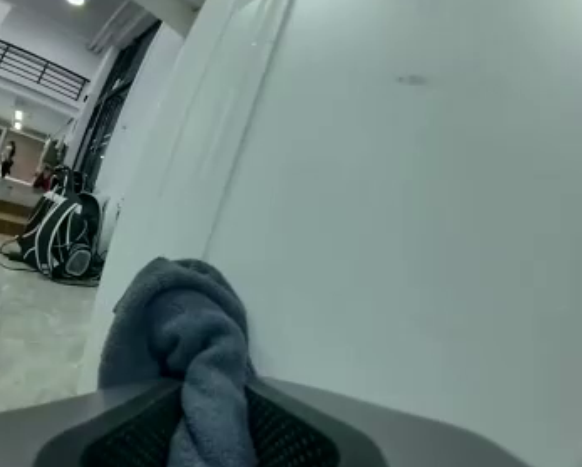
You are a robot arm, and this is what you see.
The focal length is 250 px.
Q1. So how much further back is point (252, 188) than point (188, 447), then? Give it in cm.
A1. 5.0

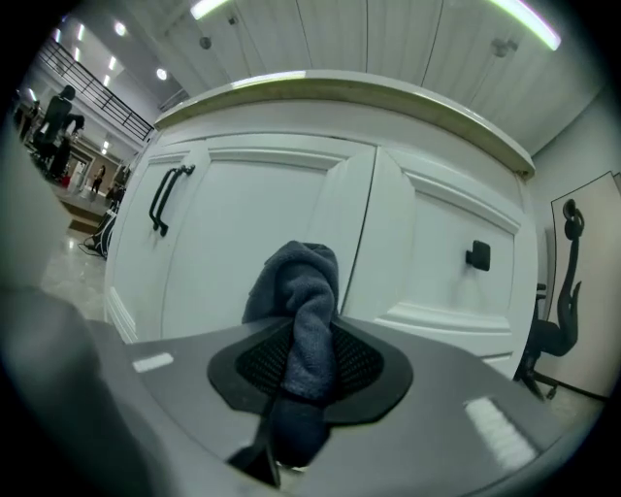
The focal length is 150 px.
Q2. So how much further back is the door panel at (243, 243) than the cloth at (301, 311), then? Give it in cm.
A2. 5.7

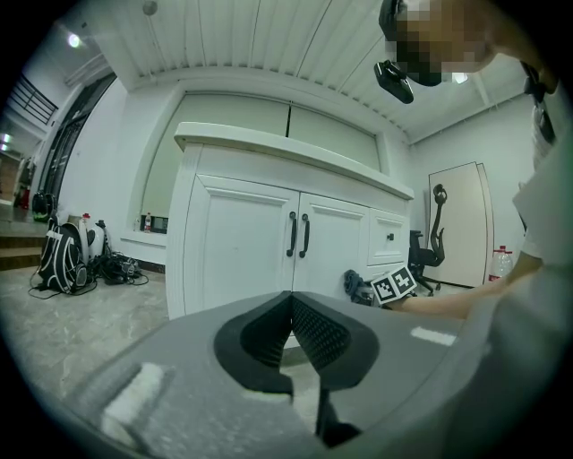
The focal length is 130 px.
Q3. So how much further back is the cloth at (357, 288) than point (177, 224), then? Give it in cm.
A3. 11.7

